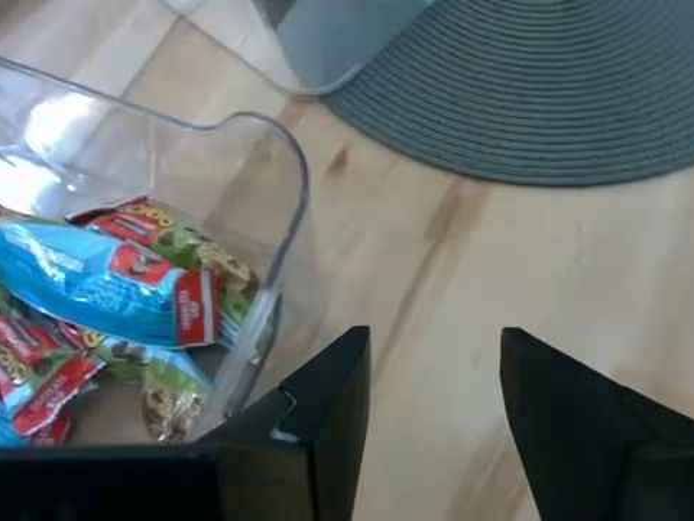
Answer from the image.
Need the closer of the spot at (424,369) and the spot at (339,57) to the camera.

Closer: the spot at (424,369)

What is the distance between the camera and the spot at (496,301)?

I'd estimate 0.226 m.

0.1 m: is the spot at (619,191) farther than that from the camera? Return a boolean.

True

